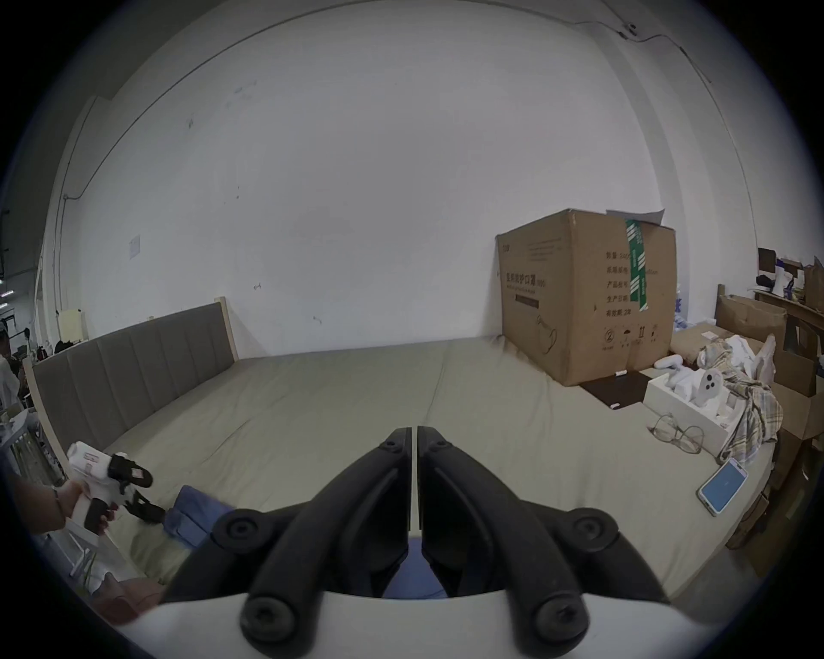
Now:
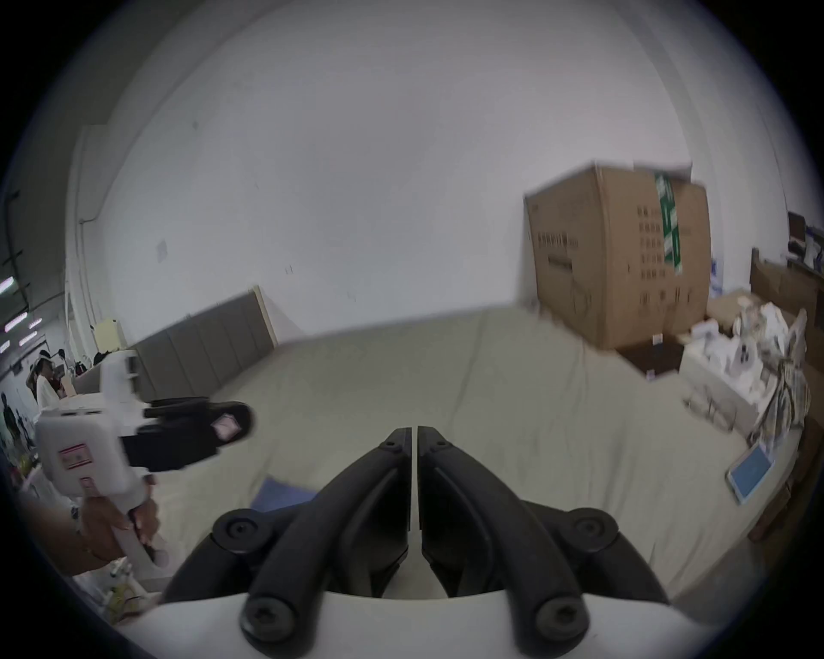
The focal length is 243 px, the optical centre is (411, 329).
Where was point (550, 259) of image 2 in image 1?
[517, 297]
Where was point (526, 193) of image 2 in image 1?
[499, 234]
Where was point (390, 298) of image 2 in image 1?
[356, 324]
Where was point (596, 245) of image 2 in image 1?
[564, 284]
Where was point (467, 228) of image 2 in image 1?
[438, 261]
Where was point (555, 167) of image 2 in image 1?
[529, 209]
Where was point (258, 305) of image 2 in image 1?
[222, 317]
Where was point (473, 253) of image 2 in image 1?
[442, 286]
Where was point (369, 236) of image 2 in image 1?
[341, 260]
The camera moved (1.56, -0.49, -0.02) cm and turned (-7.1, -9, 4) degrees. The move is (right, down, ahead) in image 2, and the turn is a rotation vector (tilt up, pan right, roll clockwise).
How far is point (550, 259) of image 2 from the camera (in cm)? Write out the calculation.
In image 1: (517, 297)
Lens distortion: too large to triangulate
Depth ≈ 84.1 cm
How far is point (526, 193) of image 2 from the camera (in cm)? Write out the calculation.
In image 1: (499, 234)
Lens distortion: too large to triangulate
Depth ≈ 94.2 cm
